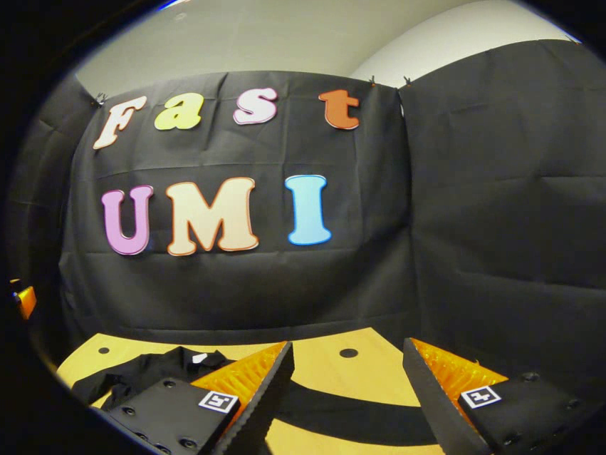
Input: between the surface at (404, 313) and the surface at (365, 343) which is further from camera
Answer in a sentence.
Output: In terms of distance to the camera, between the surface at (404, 313) and the surface at (365, 343) the larger belongs to the surface at (404, 313).
Input: Report the depth value at the wooden tabletop @ (319, 369). Roughly is fine. Answer in a sentence.
Output: In camera coordinates, the wooden tabletop @ (319, 369) has a depth of 48 cm.
Input: Say how far the surface at (387, 211) is from the wooden tabletop @ (319, 369). Roughly is fine. Answer in a sentence.
Output: Going straight from the surface at (387, 211) to the wooden tabletop @ (319, 369) covers 73 cm.
Input: Work out how far the surface at (290, 128) is from the camera's viewpoint. Roughly is fine. Tell me briefly.
Output: The surface at (290, 128) is at a depth of 91 cm.
